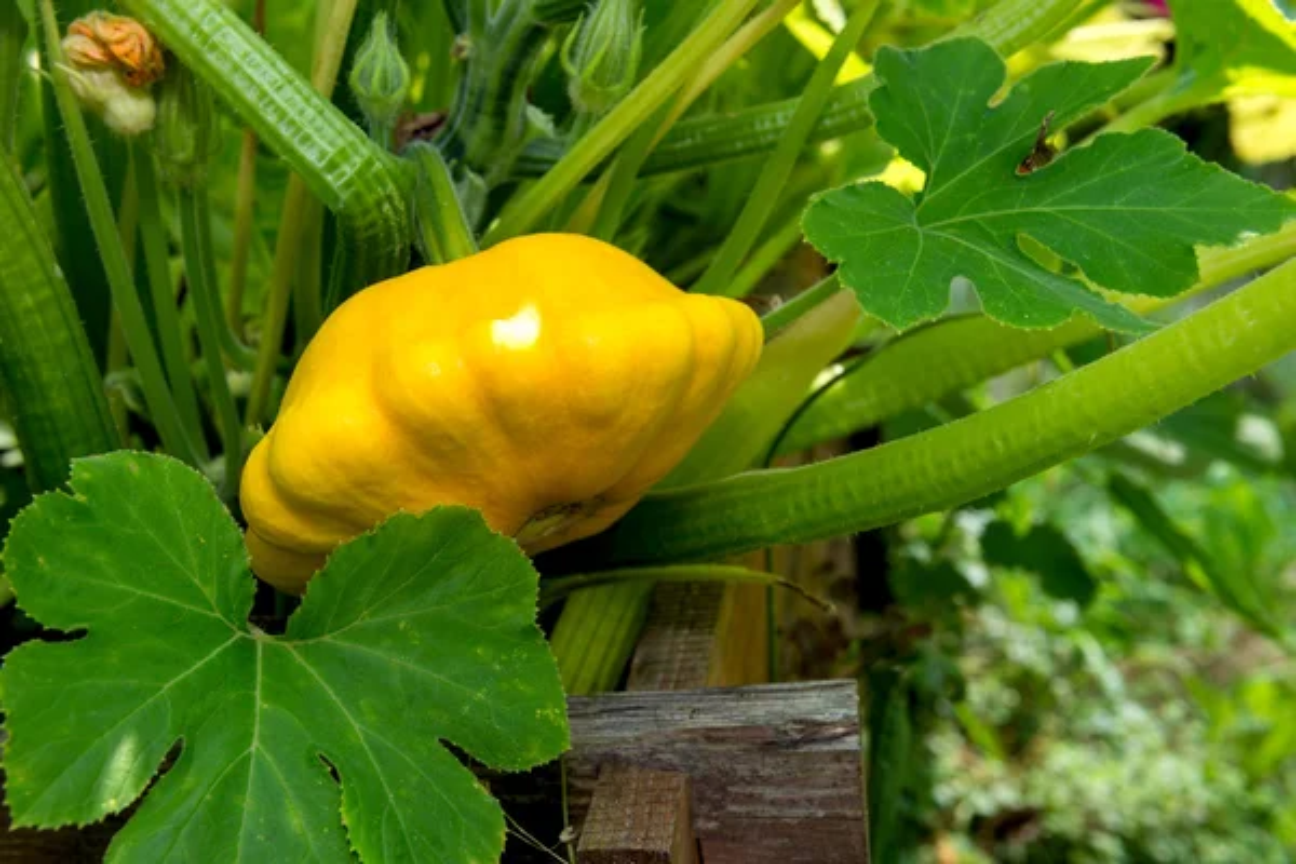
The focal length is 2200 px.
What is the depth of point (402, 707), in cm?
55.3
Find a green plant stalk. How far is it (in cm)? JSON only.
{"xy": [165, 297], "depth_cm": 65.5}
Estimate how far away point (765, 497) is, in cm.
63.8
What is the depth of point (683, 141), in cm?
71.5
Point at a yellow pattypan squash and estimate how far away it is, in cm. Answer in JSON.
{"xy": [491, 398], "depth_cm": 56.3}
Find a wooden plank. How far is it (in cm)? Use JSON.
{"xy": [703, 638], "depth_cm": 65.8}
